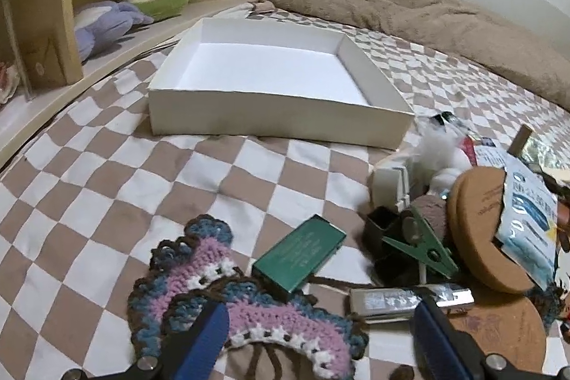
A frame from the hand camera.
width (the green box at [298, 256]) (centimeters) ... 3.1
nearest pick (the shiny flat case, the white box at [274, 84]) ... shiny flat case
lens-to-checked bed cover distance (centimeters) ... 17.5
estimated depth of the green box at [298, 256] (centimeters) ... 17.7
